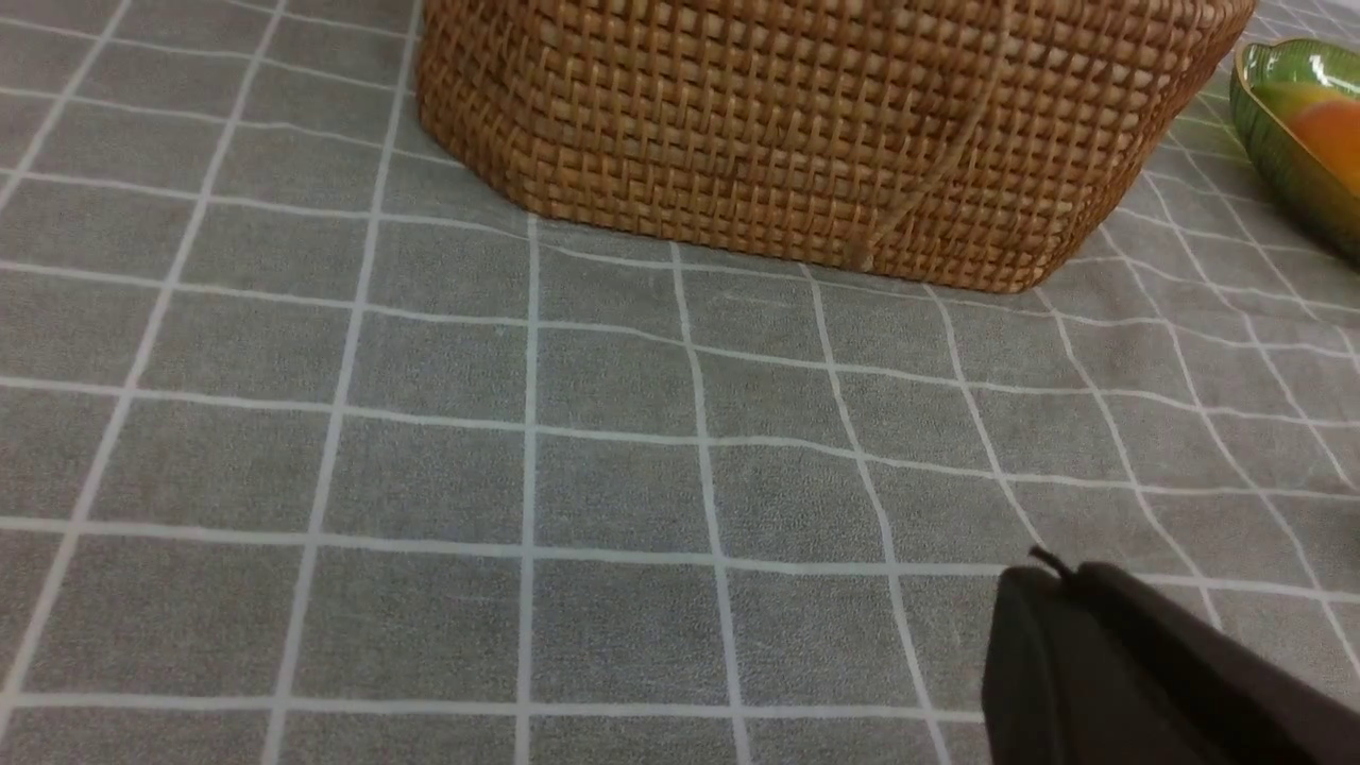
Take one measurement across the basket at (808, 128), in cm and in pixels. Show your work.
Real size ≈ 24.4 cm
Edge pixels: (442, 146), (1155, 146)
Size in pixels = 1155 − 442 = 713 px
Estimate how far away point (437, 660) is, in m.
0.207
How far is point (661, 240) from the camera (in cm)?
33.7
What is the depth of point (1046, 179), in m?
0.314
